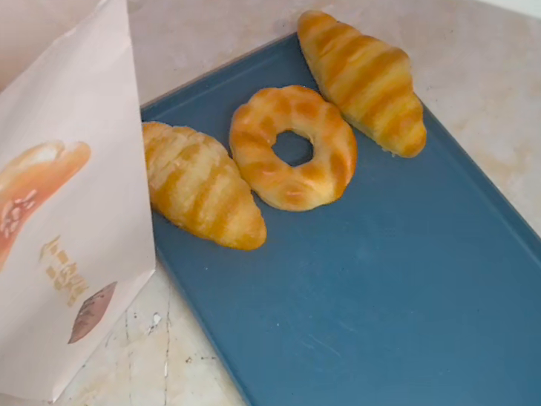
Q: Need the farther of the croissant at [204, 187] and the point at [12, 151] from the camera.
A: croissant at [204, 187]
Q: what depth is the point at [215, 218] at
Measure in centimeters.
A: 35.4
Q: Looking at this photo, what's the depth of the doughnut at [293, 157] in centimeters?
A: 42.3
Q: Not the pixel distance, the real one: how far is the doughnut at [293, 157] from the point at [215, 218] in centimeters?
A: 10.1
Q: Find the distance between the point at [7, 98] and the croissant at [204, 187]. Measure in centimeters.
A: 23.4
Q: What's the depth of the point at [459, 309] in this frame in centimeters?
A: 40.2
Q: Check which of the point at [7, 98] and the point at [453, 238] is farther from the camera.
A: point at [453, 238]
